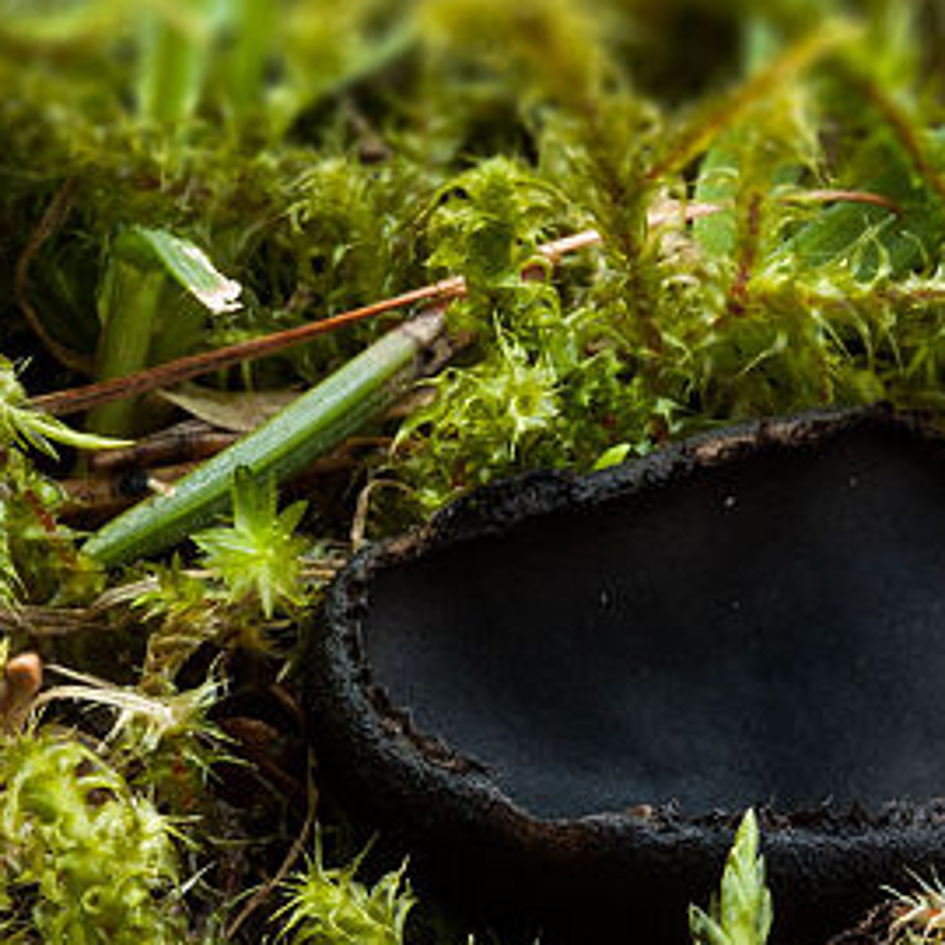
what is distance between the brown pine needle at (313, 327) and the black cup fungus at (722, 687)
1.8 centimetres.
